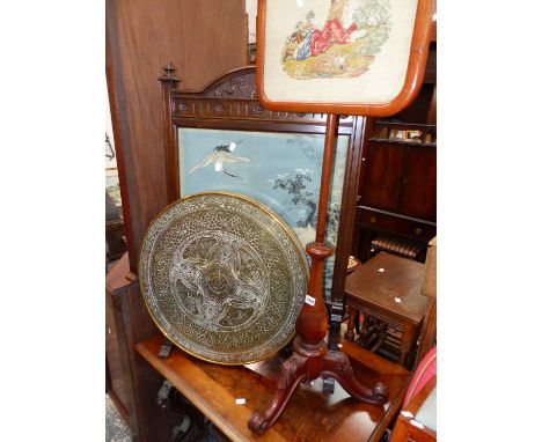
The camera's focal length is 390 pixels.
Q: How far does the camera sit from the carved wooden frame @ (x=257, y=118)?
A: 1.29 m
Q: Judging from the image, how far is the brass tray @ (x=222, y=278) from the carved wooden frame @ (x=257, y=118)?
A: 0.55 m
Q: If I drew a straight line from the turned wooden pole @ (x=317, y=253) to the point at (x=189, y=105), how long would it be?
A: 0.71 m
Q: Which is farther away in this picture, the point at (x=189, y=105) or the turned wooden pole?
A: The point at (x=189, y=105)
